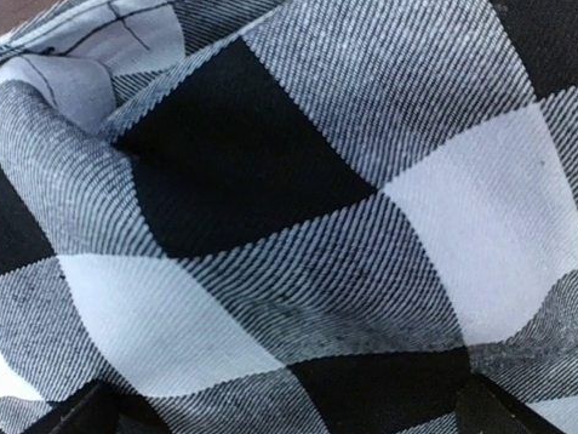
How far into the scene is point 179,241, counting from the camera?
7.1cm.
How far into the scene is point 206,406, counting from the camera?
8.9cm.
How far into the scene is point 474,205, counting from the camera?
6.7cm.
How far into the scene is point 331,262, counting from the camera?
7.0cm.
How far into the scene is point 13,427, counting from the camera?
10.5cm.
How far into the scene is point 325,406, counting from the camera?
8.9cm.
